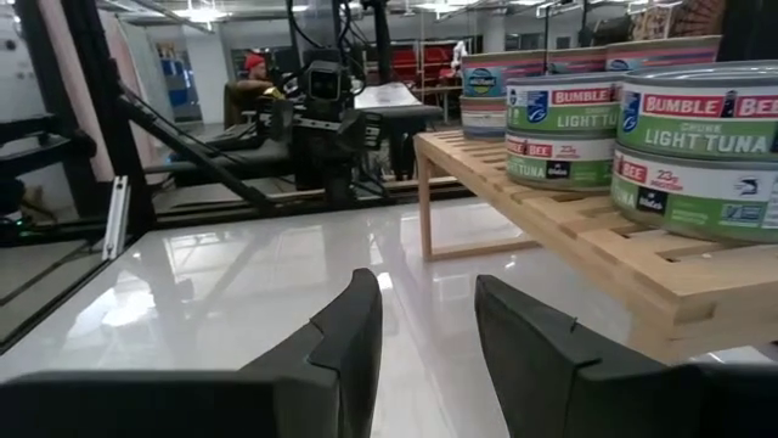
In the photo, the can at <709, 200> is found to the right of the gripper.
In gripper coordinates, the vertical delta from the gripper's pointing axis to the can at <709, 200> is 9 millimetres up.
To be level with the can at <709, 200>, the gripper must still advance 51 millimetres.
